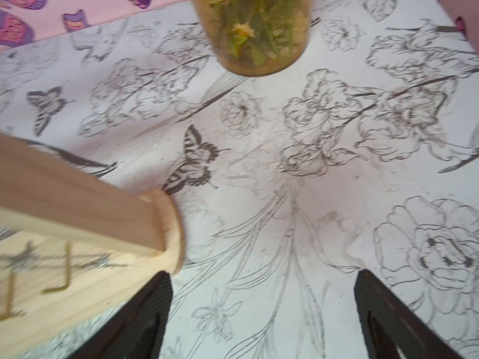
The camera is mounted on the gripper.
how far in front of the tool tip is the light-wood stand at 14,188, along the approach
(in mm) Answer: about 24 millimeters
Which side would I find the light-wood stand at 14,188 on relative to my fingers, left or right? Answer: left
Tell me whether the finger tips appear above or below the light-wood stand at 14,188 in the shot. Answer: below
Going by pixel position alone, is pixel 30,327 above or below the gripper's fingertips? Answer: below
